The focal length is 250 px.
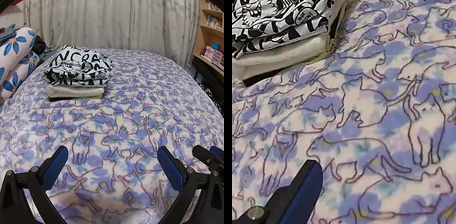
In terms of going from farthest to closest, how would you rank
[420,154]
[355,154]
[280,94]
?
[280,94]
[355,154]
[420,154]

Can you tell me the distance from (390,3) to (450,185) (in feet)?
1.47

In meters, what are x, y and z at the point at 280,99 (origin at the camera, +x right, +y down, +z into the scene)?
(-0.129, -0.023, 0.481)

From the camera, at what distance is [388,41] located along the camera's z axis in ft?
1.49

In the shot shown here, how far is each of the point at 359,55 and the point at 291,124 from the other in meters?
0.18

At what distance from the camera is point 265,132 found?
447mm

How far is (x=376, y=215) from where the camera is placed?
0.865ft

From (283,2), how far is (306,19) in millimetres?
107

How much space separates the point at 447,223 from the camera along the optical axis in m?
0.22

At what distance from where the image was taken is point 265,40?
0.50 meters

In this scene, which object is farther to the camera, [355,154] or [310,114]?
[310,114]

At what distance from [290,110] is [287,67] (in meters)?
0.14

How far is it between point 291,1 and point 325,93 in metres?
0.24

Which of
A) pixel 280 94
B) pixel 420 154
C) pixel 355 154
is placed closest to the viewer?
pixel 420 154

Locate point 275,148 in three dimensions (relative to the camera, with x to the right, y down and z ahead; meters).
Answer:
(-0.119, 0.062, 0.407)

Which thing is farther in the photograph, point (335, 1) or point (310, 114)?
point (335, 1)

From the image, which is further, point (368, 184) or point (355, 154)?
point (355, 154)

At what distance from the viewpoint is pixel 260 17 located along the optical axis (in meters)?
0.52

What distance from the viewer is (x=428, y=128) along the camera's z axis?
309mm

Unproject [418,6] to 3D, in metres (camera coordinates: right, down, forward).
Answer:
(0.158, -0.235, 0.487)

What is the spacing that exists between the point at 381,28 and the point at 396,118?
0.23m

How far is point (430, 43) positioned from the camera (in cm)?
40.4

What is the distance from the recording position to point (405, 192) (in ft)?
0.88
